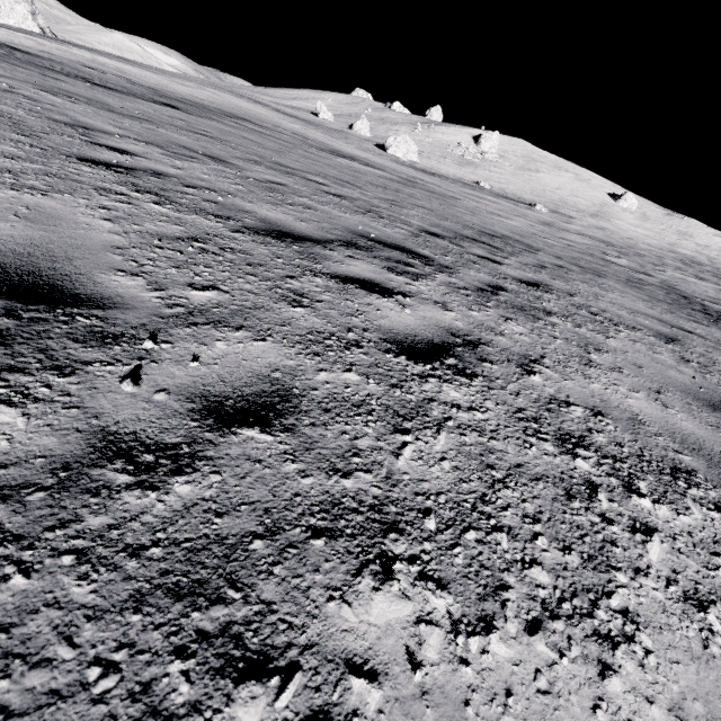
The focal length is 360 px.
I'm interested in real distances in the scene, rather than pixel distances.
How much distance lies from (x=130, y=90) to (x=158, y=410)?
651 inches

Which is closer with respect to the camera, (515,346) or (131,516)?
(131,516)

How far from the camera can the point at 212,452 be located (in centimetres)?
123

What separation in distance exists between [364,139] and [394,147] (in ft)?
31.4

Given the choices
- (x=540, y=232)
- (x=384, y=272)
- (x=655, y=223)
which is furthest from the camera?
(x=655, y=223)

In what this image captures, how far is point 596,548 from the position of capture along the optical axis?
140cm

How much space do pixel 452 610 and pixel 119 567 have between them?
885mm

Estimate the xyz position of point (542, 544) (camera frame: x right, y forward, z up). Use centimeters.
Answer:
(67, 133, -68)

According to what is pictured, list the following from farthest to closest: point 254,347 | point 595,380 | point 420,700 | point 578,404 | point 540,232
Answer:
point 540,232, point 595,380, point 578,404, point 254,347, point 420,700

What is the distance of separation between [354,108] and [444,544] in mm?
90411

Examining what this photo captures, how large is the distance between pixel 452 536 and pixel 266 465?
0.69 m

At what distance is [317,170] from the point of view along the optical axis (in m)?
9.71

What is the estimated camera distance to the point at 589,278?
8805mm

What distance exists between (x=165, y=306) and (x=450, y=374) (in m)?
1.67

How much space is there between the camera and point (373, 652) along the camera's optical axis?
883mm

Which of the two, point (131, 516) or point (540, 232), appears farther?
point (540, 232)

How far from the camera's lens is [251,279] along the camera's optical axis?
254 centimetres

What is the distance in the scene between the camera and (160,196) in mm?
3518

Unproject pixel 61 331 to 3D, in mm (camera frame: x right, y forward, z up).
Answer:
(-1246, 1502, 120)

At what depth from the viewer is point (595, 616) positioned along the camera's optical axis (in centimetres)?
115

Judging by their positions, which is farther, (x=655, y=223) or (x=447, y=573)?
(x=655, y=223)

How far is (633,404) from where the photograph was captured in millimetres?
2771

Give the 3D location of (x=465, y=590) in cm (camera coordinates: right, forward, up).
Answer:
(32, 109, -70)
